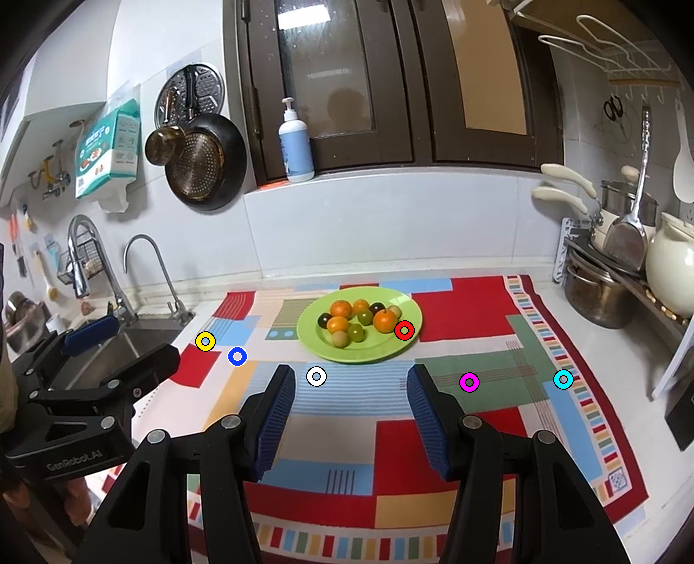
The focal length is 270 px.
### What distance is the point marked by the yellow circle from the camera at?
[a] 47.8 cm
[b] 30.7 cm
[a]

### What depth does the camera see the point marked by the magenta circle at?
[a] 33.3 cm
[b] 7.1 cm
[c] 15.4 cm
[a]

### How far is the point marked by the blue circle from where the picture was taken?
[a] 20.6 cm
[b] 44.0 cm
[b]

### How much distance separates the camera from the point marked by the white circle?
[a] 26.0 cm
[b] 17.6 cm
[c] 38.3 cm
[c]

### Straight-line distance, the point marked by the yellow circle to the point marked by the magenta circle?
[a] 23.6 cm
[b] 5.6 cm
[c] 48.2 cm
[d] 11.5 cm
[c]

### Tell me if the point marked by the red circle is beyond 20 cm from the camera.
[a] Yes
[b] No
[a]

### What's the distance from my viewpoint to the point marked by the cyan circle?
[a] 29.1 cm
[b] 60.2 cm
[a]

